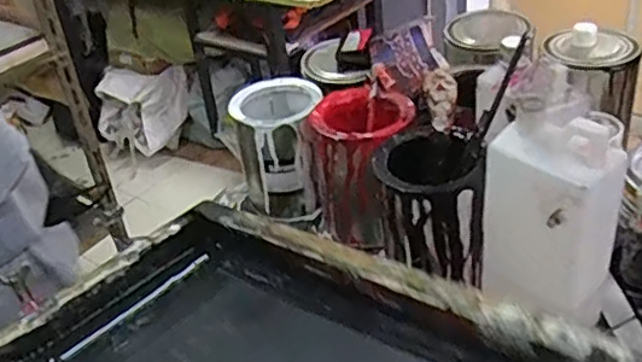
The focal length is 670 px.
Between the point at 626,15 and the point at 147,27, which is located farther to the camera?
the point at 147,27

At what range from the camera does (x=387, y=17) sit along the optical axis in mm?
2350

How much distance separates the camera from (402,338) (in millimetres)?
565

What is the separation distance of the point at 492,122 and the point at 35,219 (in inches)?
22.47

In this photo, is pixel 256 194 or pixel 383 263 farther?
pixel 256 194

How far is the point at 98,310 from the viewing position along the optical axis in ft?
2.315

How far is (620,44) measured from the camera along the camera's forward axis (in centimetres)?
76.6

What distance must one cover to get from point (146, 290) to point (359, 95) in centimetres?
31.6

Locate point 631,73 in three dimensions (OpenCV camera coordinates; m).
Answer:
(0.344, -0.120, 0.745)

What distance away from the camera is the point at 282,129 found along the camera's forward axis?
77.4cm

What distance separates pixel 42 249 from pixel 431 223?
53.1cm

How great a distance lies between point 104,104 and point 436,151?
2.294 m

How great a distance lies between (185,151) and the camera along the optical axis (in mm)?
2732

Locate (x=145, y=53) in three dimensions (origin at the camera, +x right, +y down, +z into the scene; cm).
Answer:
(-71.4, -51.8, 273.1)

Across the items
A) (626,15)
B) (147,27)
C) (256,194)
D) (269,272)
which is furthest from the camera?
(147,27)

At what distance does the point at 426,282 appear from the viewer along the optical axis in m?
0.556

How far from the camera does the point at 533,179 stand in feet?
1.733

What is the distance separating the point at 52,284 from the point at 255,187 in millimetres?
297

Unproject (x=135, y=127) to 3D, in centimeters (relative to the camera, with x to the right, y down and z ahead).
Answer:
(-72.9, -21.1, 264.4)

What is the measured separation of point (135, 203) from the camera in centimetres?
259.3

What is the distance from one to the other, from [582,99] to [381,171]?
0.611 ft

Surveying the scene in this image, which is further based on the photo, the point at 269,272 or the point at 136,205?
the point at 136,205

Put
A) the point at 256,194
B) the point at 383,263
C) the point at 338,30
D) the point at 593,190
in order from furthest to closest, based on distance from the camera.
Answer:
the point at 338,30
the point at 256,194
the point at 383,263
the point at 593,190
